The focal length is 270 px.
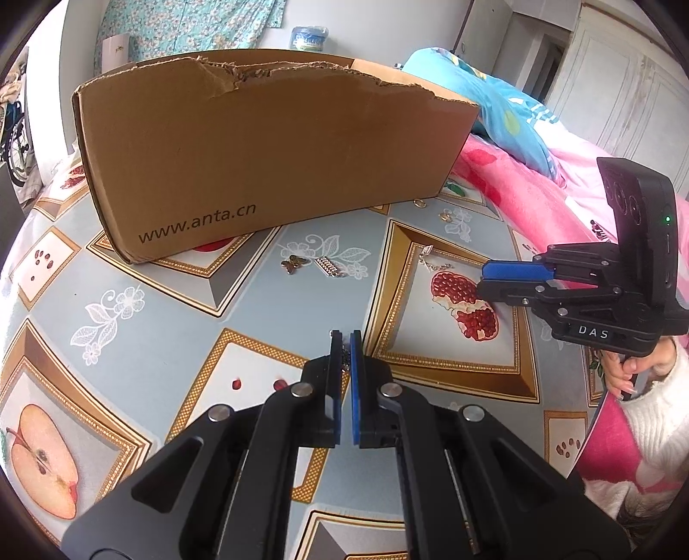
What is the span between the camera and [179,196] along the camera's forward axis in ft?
0.390

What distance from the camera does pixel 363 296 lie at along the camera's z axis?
0.163 m

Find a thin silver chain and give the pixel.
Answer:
(345, 361)

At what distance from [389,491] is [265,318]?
0.358 ft

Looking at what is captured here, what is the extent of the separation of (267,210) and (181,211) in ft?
0.188

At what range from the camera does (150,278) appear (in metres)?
0.133

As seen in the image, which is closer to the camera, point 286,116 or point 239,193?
point 286,116

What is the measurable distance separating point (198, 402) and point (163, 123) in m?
0.129

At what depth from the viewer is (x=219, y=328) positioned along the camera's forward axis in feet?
0.416

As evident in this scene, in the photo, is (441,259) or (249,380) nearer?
(249,380)

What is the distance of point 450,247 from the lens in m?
0.217

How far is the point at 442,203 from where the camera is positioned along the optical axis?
0.880 feet

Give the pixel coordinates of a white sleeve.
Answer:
(656,416)

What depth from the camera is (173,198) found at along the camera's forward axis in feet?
0.386

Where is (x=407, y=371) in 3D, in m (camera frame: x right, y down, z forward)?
(0.032, 0.052, 0.136)

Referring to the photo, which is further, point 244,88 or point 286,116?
point 286,116

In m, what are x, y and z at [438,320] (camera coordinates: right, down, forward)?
(0.058, 0.029, 0.162)

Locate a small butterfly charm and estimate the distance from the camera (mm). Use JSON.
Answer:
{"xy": [293, 264], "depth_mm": 166}

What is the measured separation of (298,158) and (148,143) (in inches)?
3.48

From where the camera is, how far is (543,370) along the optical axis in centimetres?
14.9
